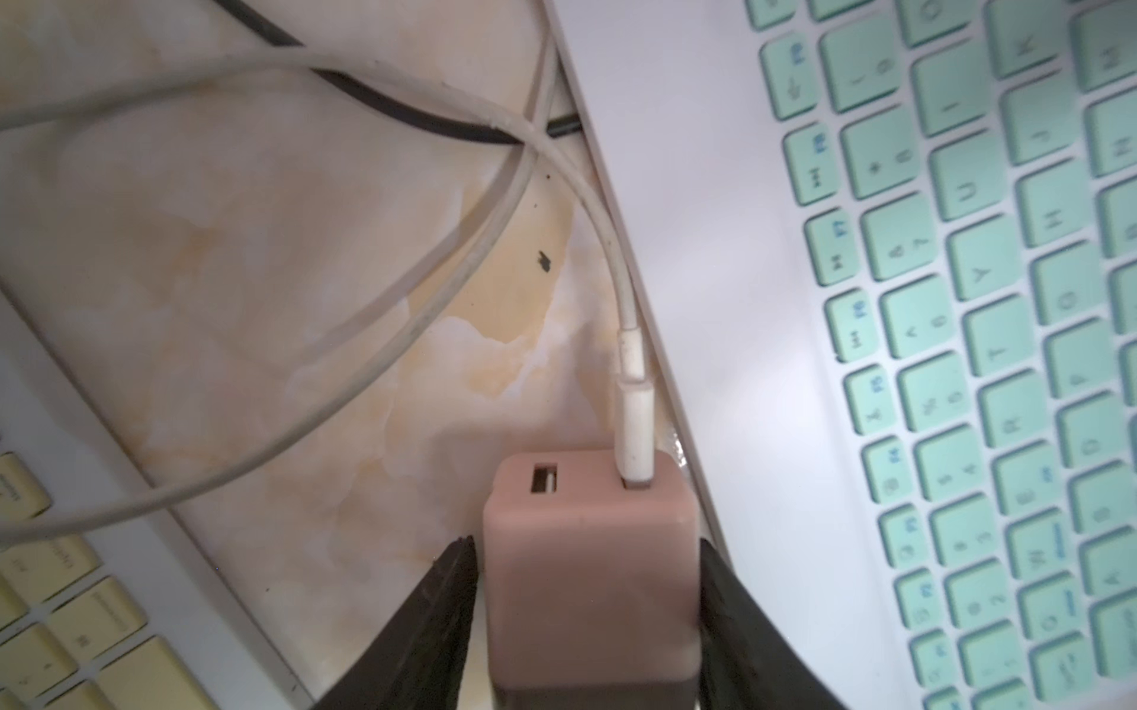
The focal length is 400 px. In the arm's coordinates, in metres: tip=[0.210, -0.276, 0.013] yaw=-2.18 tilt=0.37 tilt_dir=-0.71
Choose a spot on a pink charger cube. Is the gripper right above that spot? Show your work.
Pink charger cube: at (590, 585)
Spot straight below the gripper: (573, 565)
Error right in the image: about 0.003 m
Error up in the image: about 0.012 m, after correcting for the viewing angle (in raw pixels, the point is below the landing spot)
Image right, in the arm's axes = (cos(yaw), sin(yaw)) = (cos(-2.18), sin(-2.18)) = (-0.572, -0.820)
Image up, in the arm's axes = (-sin(yaw), cos(yaw)) = (0.820, -0.572)
Move = error right * image right + error up * image up = 0.003 * (-0.572, -0.820) + 0.012 * (0.820, -0.572) = (0.008, -0.009) m
Target = tip + move = (0.210, -0.276) + (0.008, -0.009) = (0.218, -0.285) m
Distance to move = sqrt(0.008^2 + (-0.009)^2) = 0.012 m
Lined up (within 0.02 m)? 0.012 < 0.02, so yes
